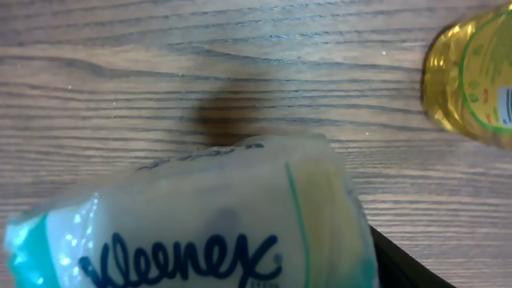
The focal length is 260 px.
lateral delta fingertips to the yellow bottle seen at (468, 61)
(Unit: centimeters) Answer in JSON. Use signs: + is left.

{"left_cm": -9.4}

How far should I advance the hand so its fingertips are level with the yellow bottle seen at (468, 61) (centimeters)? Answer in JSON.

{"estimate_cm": 4.7}

